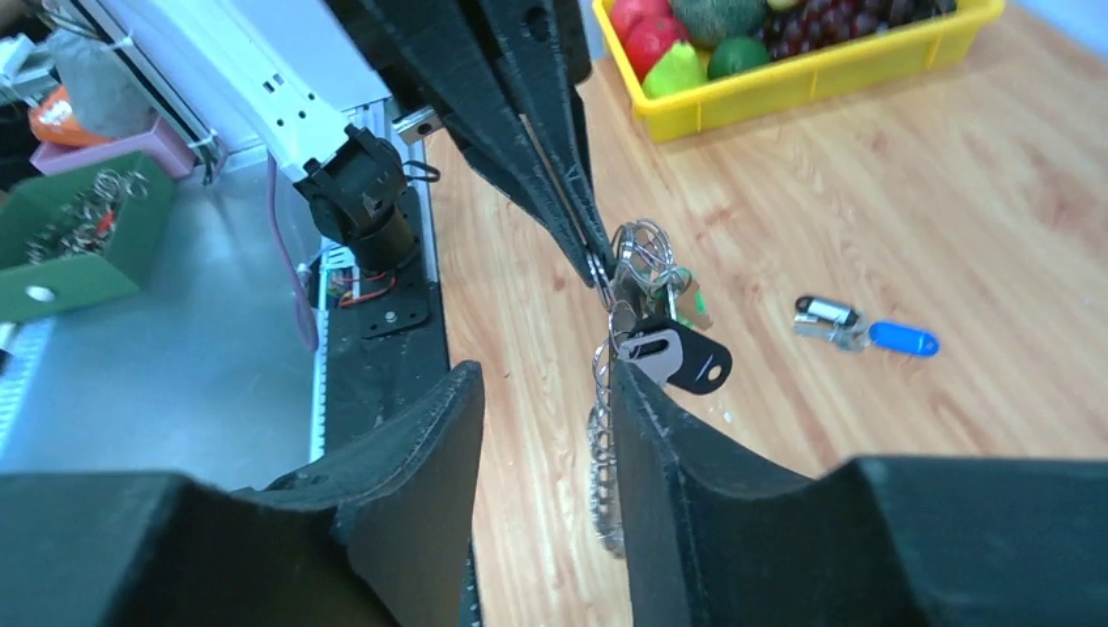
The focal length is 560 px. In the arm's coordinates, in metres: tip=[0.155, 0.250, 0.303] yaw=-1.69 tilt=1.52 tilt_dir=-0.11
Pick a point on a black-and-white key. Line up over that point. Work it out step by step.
Black-and-white key: at (684, 358)
Where the gripper would land: (612, 589)
Offset right in the image ≈ 0.047 m
Offset up in the image ≈ 0.032 m
Image right, in the arm's axes = (cos(yaw), sin(yaw)) = (cos(-1.69), sin(-1.69)) = (-0.119, -0.993)
Image up, in the arm's axes = (-sin(yaw), cos(yaw)) = (0.993, -0.119)
Move = offset right × image right + offset up × image up = 0.047 × (-0.119, -0.993) + 0.032 × (0.993, -0.119) = (0.026, -0.050) m
Goal = tip + move = (0.155, 0.250) + (0.026, -0.050) = (0.181, 0.200) m
Length of the move = √(0.026² + (-0.050)²) = 0.056 m
Lined up before moving (within 0.02 m)? 0.056 ≥ 0.02, so no
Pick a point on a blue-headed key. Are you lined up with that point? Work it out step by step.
Blue-headed key: at (903, 340)
Where the gripper would land: (612, 589)
Offset right in the image ≈ 0.238 m
Offset up in the image ≈ 0.163 m
Image right, in the arm's axes = (cos(yaw), sin(yaw)) = (cos(-1.69), sin(-1.69)) = (-0.119, -0.993)
Image up, in the arm's axes = (-sin(yaw), cos(yaw)) = (0.993, -0.119)
Move = offset right × image right + offset up × image up = 0.238 × (-0.119, -0.993) + 0.163 × (0.993, -0.119) = (0.134, -0.256) m
Goal = tip + move = (0.155, 0.250) + (0.134, -0.256) = (0.289, -0.006) m
Length of the move = √(0.134² + (-0.256)²) = 0.289 m
Lined up (within 0.02 m)? 0.289 ≥ 0.02, so no
